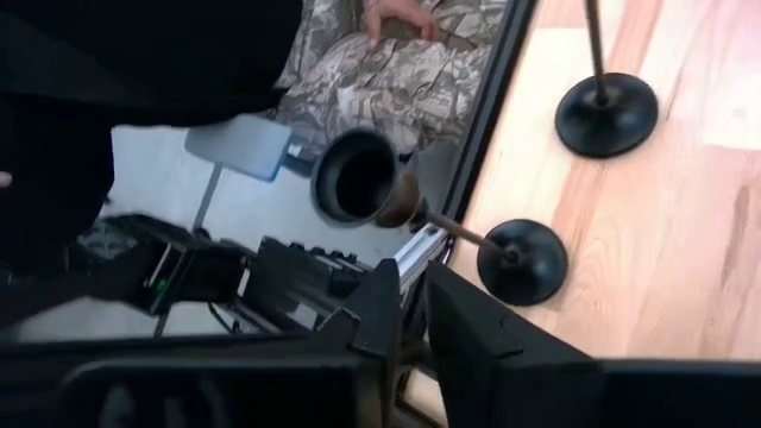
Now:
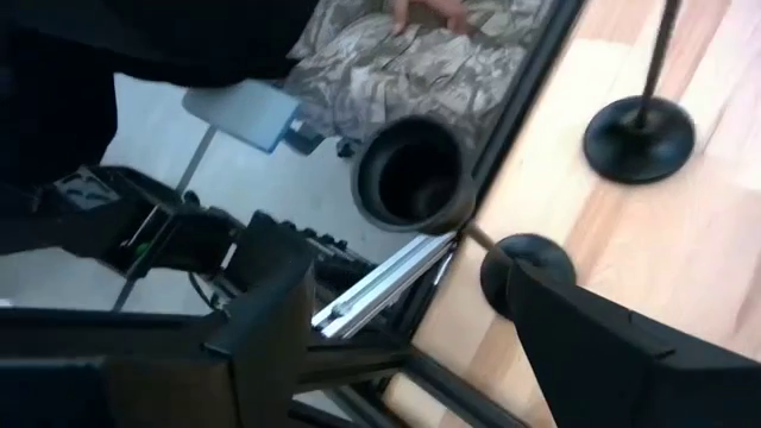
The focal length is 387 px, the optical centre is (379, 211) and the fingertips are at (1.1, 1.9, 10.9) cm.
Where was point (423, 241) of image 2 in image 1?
[419, 241]
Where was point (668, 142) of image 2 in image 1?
[631, 113]
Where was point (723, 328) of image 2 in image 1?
[711, 283]
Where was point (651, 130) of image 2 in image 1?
[612, 104]
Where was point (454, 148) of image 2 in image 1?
[390, 152]
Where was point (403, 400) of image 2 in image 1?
[422, 394]
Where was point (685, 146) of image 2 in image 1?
[649, 115]
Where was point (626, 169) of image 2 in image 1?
[598, 144]
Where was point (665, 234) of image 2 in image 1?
[644, 201]
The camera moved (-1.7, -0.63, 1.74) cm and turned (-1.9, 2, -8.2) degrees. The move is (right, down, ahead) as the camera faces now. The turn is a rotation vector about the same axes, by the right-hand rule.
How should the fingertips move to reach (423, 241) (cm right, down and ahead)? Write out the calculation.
Match in image 1: (419, 241)
Lens distortion: small
Corrected for the turn = (419, 241) rotated by (1.9, -2, 8.2) degrees = (402, 232)
Shift in x = 402 - 423 = -21 px
Pixels from centre = 402 - 379 = 23 px
Depth = (focal length · move right - pixels from centre · move ahead) / shift = (387 · (-1.7) - 23 · 1.74) / (-21) = (-657.9 - 40.02) / (-21) = -697.92 / (-21) = 33.2 cm
Right of the camera = (x - centre x) · depth / focal length = (423 - 379) · 33.2 / 387 = 3.8 cm
Down from the camera = (y - centre y) · depth / focal length = (241 - 211) · 33.2 / 387 = 2.6 cm
Offset = (right, down, depth) - fingertips = (3.8, 2.6, 33.2) - (1.1, 1.9, 10.9) = (2.7, 0.7, 22.3) cm
If I closed now, would that point be between the fingertips? no
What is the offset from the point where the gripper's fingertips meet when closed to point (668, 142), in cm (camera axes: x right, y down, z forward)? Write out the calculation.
Match in image 1: (631, 113)
Lens distortion: small
Corrected for the turn = (631, 113) rotated by (1.9, -2, 8.2) degrees = (626, 137)
Shift in x = 626 - 668 = -42 px
Pixels from centre = 626 - 379 = 247 px
Depth = (focal length · move right - pixels from centre · move ahead) / shift = (387 · (-1.7) - 247 · 1.74) / (-42) = (-657.9 - 429.78) / (-42) = -1087.68 / (-42) = 25.9 cm
Right of the camera ≈ 19.6 cm
Down from the camera ≈ -4.7 cm
Offset = (right, down, depth) - fingertips = (19.6, -4.7, 25.9) - (1.1, 1.9, 10.9) = (18.5, -6.6, 15.0) cm
If I closed now, would that point be between the fingertips? no
